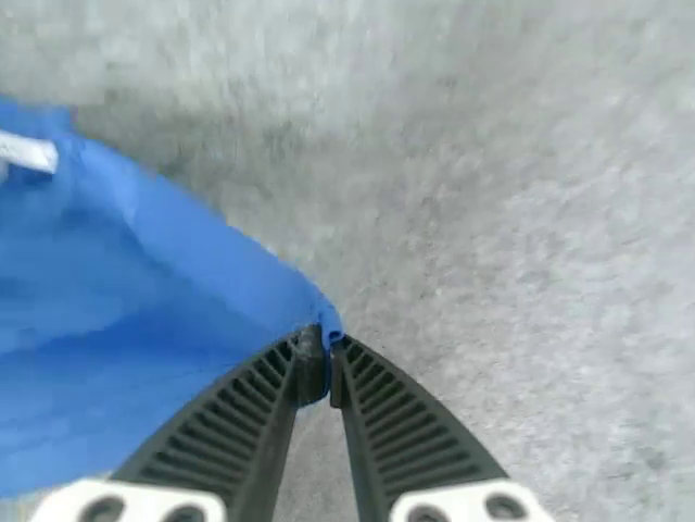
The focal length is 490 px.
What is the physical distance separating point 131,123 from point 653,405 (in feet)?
1.094

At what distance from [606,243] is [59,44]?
315mm

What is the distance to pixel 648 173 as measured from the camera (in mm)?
290

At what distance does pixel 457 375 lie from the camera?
27.7cm

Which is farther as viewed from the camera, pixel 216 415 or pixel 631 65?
pixel 631 65

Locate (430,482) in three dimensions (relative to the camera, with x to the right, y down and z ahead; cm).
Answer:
(1.2, 3.6, 8.1)

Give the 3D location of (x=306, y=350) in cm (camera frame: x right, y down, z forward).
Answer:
(-1.3, 2.2, 12.1)

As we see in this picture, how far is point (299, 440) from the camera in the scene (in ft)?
0.871

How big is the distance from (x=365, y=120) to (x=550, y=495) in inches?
9.37

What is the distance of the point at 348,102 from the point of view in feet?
0.875

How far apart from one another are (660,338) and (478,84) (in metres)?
0.185

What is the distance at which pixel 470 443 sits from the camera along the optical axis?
0.294 ft

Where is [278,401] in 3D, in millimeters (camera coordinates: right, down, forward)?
(-17, 29, 103)

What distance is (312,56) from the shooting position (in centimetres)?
26.4

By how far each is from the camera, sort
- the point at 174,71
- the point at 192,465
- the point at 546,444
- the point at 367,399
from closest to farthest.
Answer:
1. the point at 192,465
2. the point at 367,399
3. the point at 174,71
4. the point at 546,444

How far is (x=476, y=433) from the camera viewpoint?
279 mm

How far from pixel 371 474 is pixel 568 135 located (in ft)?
0.837

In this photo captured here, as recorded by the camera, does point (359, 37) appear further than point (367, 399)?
Yes

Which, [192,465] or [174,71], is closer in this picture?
[192,465]

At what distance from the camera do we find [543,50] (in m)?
0.279

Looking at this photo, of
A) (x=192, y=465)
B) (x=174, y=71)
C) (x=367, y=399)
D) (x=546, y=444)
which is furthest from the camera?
(x=546, y=444)

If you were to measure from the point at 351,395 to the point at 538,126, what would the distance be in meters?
0.229

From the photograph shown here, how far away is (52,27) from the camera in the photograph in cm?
24.7
